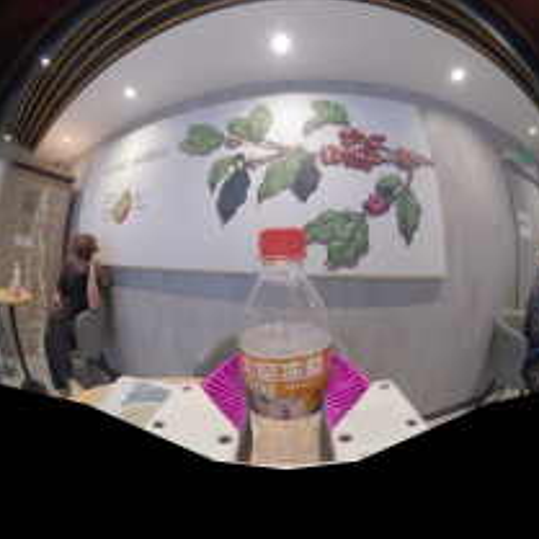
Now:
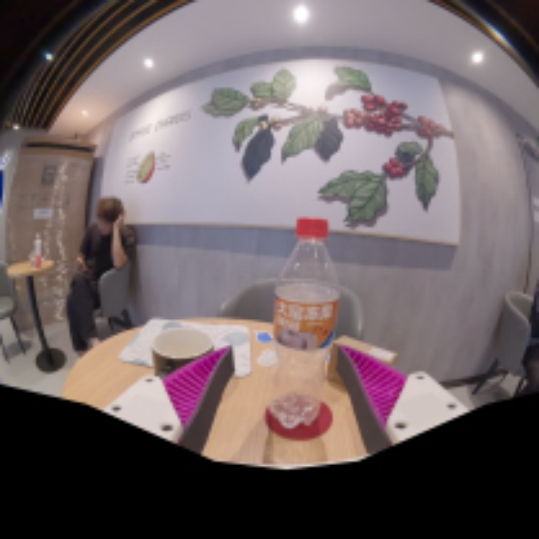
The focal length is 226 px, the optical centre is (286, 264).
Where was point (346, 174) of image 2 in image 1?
[325, 214]
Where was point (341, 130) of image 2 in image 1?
[319, 167]
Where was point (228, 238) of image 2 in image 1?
[203, 285]
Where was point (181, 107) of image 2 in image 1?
[158, 143]
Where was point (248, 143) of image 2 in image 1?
[223, 184]
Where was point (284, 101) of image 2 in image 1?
[261, 140]
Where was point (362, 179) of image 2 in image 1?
[341, 218]
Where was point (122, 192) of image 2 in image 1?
[98, 230]
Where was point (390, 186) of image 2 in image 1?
[371, 224]
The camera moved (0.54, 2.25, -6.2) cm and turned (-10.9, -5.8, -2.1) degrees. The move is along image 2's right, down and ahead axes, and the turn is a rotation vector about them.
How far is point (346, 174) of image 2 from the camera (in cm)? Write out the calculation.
In image 1: (325, 214)
Lens distortion: too large to triangulate
Depth by eye ~ 111.5 cm
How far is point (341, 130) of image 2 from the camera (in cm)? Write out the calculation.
In image 1: (319, 167)
Lens distortion: too large to triangulate
Depth by eye ~ 107.4 cm
